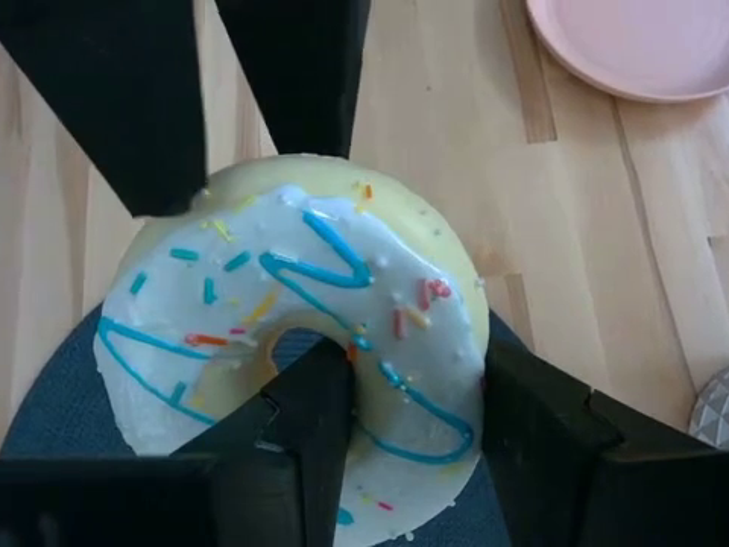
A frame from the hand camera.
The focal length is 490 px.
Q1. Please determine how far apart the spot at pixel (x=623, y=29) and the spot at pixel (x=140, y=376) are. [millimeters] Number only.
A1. 426

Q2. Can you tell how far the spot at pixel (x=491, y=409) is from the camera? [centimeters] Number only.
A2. 9.0

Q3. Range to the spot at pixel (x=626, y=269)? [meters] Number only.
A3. 0.333

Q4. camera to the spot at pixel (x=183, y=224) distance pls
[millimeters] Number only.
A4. 84

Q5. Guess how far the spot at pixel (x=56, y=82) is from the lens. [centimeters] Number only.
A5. 7.3

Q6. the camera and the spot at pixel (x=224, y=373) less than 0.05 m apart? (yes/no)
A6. no

